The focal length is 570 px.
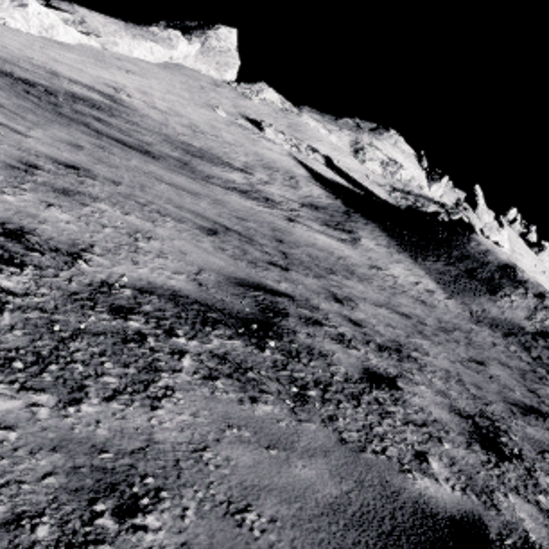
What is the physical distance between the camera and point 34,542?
5.67 ft

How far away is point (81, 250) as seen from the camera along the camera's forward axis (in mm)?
4533

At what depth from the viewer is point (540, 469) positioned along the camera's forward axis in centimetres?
482

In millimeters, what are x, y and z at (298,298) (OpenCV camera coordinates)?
(324, 253, 7016)

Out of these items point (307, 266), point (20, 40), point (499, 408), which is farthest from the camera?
point (20, 40)

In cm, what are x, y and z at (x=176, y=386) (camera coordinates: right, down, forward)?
(-47, 54, 306)

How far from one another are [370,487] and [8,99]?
1025cm

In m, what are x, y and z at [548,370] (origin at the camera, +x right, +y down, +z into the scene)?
(7.41, 2.53, 15.24)

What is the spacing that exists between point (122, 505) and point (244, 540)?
424 millimetres

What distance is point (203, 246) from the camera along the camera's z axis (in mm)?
7050

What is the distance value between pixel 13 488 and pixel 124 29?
42.8m

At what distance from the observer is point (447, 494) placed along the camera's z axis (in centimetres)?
324

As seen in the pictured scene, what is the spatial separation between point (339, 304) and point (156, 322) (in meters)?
4.84

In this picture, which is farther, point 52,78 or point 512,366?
point 52,78

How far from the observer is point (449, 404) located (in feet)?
18.0

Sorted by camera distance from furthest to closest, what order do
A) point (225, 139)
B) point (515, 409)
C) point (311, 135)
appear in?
point (311, 135) → point (225, 139) → point (515, 409)

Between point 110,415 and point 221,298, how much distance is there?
2.74 metres

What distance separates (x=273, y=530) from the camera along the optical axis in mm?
2229

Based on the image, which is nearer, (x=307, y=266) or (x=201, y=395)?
(x=201, y=395)

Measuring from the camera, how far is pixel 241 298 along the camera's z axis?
5.57 metres

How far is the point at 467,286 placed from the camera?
22.1 meters

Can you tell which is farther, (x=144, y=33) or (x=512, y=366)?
(x=144, y=33)

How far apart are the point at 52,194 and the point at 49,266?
185cm
